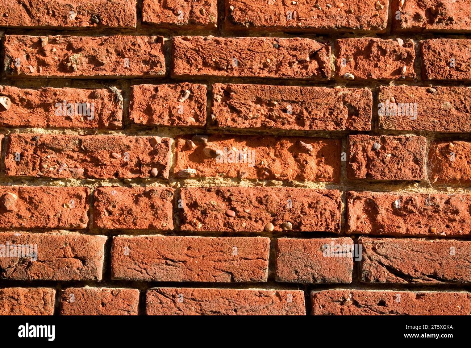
- Can you tell how far the red brick located at (x=86, y=156) is from the camera (cm)? Digits only.
= 79.2
- What's the range from the camera to the spot at (x=164, y=216) (cm)? Digits only.
= 78.7
- Could you estimate how far the spot at (x=188, y=37) is from the camera (cm)? Digits only.
= 80.5
- what is distance of the spot at (x=154, y=32) to the camera
In cm, please. Digits only.
= 81.9
